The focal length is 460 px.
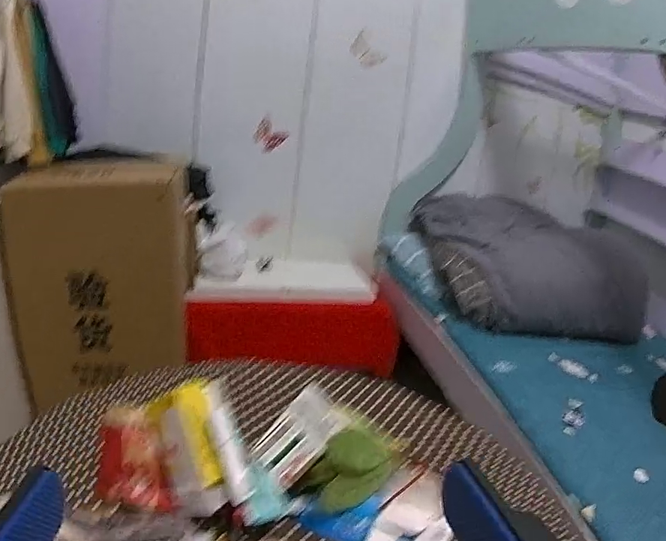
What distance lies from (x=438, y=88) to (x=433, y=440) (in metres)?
1.644

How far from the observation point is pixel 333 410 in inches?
13.70

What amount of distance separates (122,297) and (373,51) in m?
1.309

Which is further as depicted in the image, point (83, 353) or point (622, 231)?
point (622, 231)

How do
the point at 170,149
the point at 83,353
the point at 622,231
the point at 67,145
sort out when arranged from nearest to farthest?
the point at 83,353
the point at 67,145
the point at 170,149
the point at 622,231

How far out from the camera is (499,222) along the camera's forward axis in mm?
1709

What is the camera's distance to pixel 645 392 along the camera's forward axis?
1.206 meters

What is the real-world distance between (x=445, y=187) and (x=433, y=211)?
20.9 centimetres

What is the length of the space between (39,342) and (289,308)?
2.688ft

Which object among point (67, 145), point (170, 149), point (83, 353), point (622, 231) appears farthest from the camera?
point (622, 231)

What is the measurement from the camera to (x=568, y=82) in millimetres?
1842

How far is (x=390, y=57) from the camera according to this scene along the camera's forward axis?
5.543ft

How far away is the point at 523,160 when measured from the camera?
1977mm

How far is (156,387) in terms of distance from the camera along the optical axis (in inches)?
18.56

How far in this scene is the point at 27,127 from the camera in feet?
3.276

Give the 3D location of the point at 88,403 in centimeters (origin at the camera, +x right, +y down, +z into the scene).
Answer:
(-25.8, 13.8, 42.6)

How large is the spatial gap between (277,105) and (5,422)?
1401mm

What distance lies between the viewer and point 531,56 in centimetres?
174.9

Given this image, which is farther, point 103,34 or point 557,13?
point 103,34

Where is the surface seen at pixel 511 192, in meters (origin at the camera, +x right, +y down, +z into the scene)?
(0.832, -0.376, 2.018)

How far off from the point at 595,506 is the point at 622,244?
123.5 cm

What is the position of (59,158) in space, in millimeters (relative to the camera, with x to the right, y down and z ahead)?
(-837, -384, 1244)

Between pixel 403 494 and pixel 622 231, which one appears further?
pixel 622 231
